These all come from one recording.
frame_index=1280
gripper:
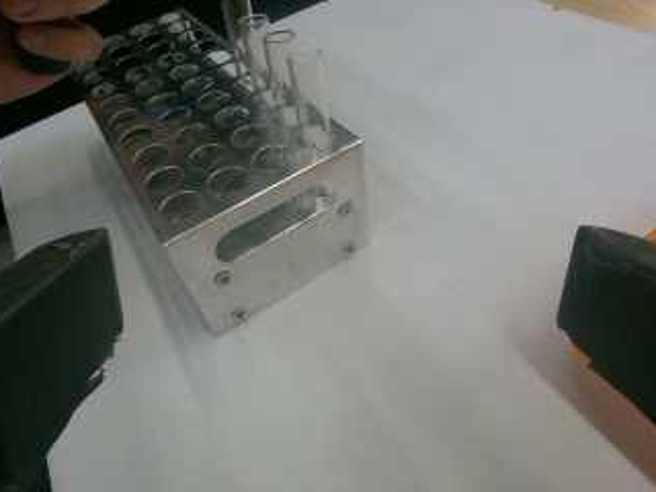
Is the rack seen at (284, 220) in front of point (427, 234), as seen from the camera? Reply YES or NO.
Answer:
YES
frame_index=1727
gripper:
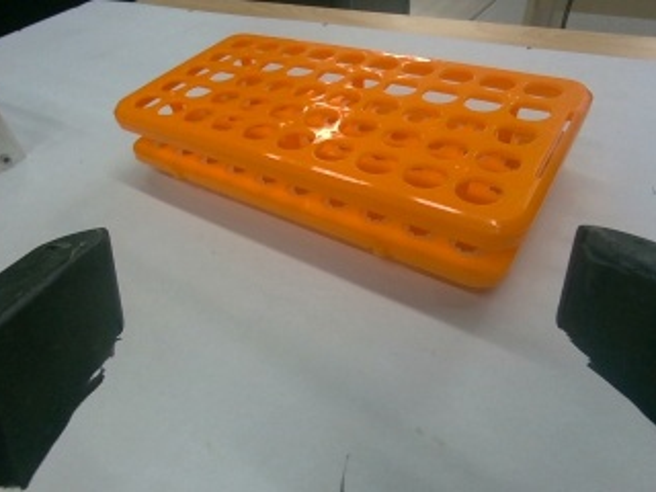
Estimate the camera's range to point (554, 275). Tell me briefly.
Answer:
Measured from the camera, point (554, 275) is 20.5 centimeters away.
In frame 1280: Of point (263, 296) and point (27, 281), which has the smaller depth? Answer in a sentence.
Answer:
Between point (263, 296) and point (27, 281), the one that comes first in depth is point (27, 281).
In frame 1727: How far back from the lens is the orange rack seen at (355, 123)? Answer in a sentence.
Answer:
The orange rack seen at (355, 123) lies at roughly 22.5 centimeters from the camera.
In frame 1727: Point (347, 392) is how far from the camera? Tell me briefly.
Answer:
Point (347, 392) sits 17.3 centimeters from the camera.
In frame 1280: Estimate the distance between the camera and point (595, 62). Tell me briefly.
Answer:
The depth at point (595, 62) is 34.8 centimeters.
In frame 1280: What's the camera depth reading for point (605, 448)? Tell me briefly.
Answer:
Point (605, 448) has a depth from the camera of 17.8 centimeters.
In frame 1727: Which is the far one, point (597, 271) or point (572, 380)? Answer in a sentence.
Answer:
Between point (597, 271) and point (572, 380), the greater distance from the camera belongs to point (572, 380).
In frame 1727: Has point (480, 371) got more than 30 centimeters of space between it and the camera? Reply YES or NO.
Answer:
NO
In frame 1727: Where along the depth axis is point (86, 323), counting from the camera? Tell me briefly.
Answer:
The distance from the camera to point (86, 323) is 7.4 centimeters.
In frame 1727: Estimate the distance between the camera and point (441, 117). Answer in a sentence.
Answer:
From where the picture was taken, point (441, 117) is about 22.0 centimeters away.
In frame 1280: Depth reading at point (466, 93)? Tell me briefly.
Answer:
The range from the camera to point (466, 93) is 34.6 centimeters.
